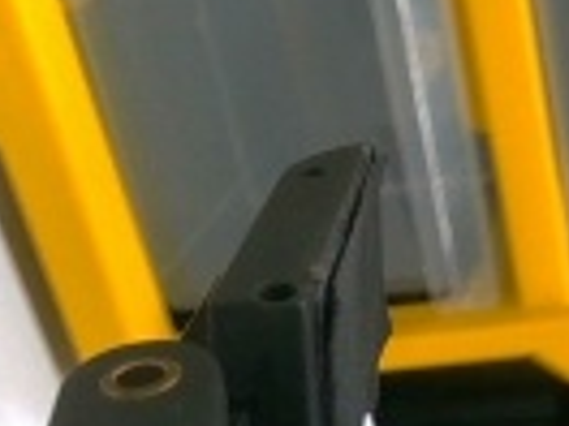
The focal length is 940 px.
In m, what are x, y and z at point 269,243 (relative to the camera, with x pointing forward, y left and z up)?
(0.088, 0.001, -0.003)

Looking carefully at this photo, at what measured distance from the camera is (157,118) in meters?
0.210

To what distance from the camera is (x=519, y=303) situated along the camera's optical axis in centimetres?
19.4

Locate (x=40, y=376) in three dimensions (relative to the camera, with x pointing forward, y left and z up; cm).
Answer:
(22.5, 5.2, -3.6)

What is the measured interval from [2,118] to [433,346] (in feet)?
0.325

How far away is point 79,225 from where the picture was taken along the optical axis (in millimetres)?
209

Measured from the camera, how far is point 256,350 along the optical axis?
77mm

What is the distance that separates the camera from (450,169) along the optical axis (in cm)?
18.6

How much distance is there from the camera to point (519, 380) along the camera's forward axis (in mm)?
1196

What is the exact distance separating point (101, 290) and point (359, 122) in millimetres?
67

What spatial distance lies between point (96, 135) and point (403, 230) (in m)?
0.067

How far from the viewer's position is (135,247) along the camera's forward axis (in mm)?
218

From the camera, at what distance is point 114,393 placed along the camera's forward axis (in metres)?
0.073

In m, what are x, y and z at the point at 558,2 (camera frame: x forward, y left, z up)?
(0.173, -0.052, 0.041)

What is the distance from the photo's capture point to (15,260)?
0.223 meters
